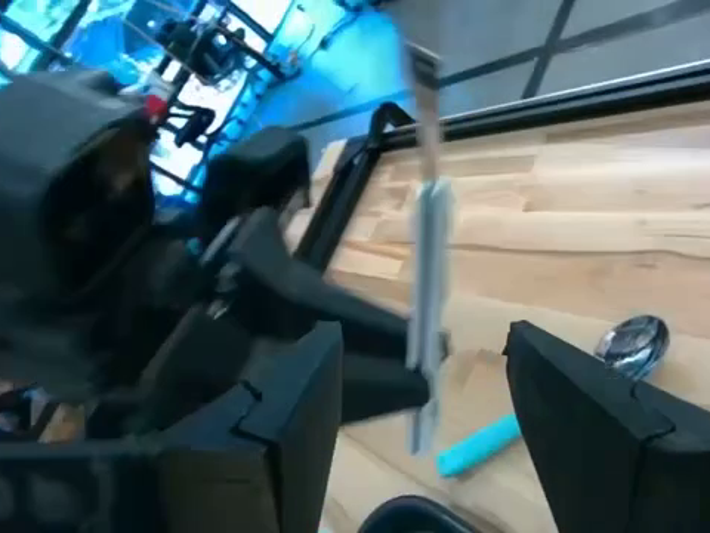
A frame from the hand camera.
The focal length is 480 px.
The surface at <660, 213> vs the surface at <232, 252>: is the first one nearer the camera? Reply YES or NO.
NO.
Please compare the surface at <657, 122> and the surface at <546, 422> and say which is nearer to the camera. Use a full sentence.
Of the surface at <657, 122> and the surface at <546, 422>, the shallower in depth is the surface at <546, 422>.
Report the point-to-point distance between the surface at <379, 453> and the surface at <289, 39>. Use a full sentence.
A string stretched from the surface at <379, 453> to the surface at <289, 39> would measure 4.595 m.
